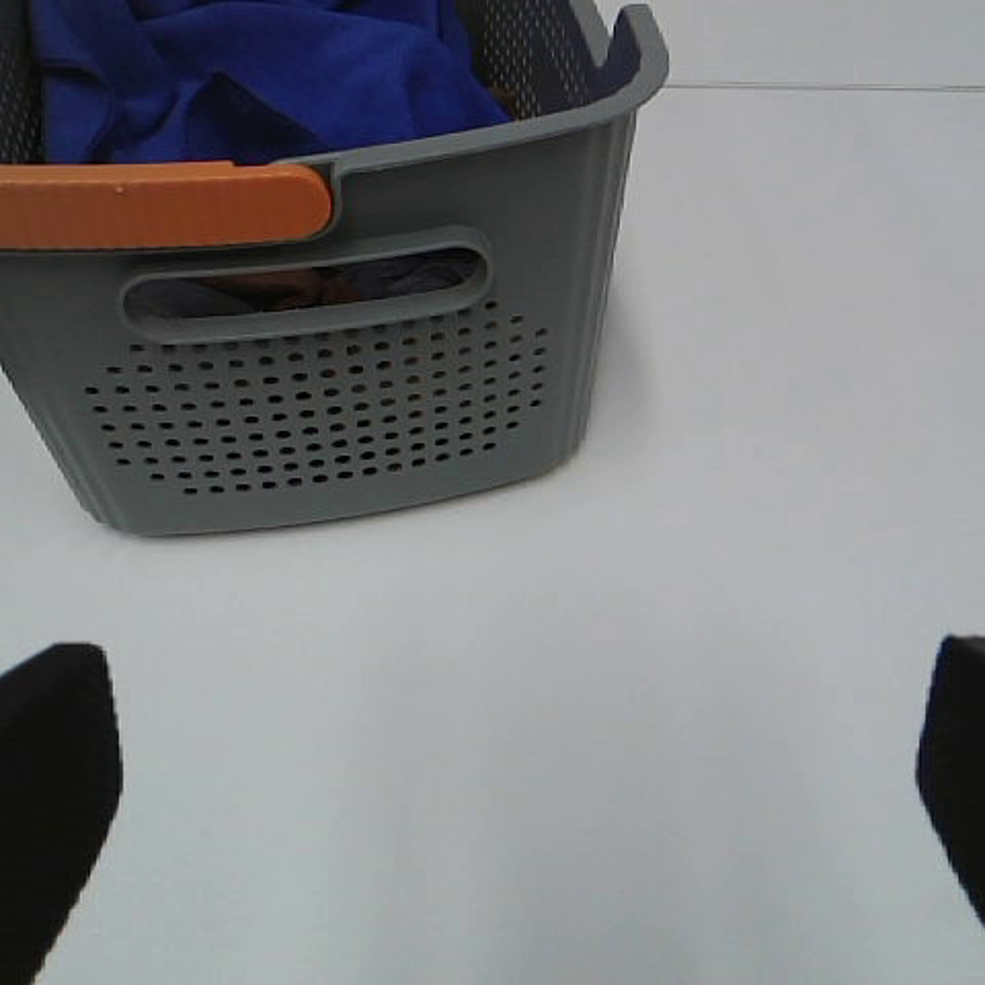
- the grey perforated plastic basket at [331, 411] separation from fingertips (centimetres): 28.0
